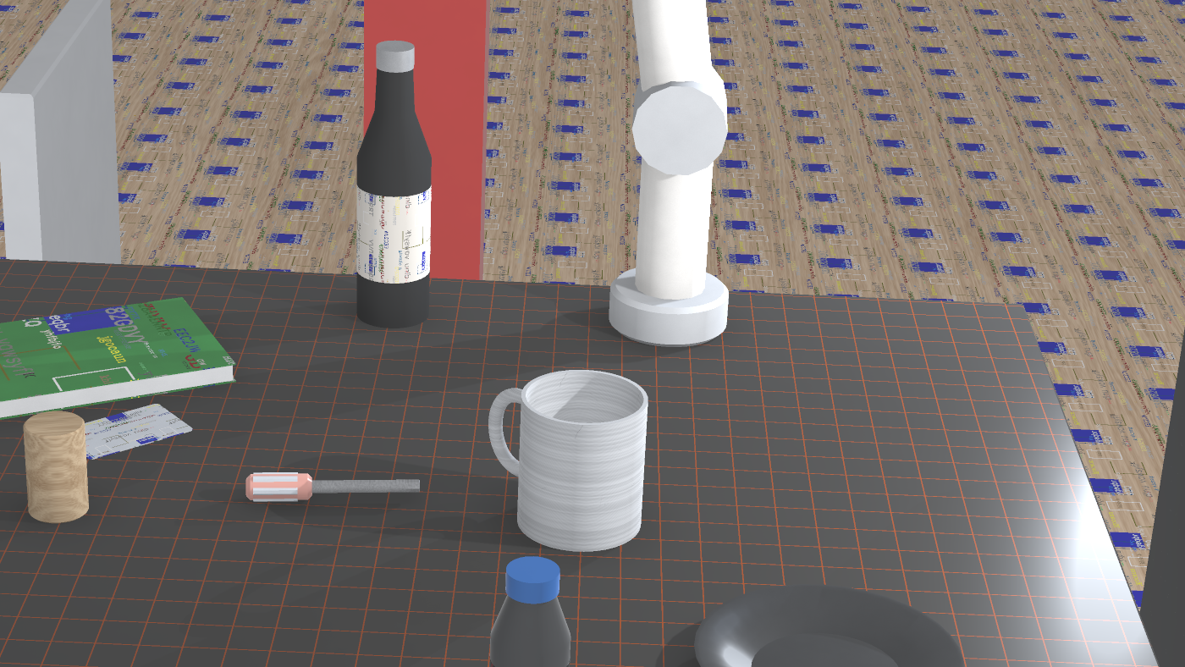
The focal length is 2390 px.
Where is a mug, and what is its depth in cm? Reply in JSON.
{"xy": [576, 460], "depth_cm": 160.5}
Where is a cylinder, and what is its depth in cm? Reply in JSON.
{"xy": [56, 466], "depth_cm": 161.9}
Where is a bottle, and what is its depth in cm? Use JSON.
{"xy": [394, 200], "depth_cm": 191.1}
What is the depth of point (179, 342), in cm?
187.8
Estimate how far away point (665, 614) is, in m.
1.563
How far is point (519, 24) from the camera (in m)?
5.836
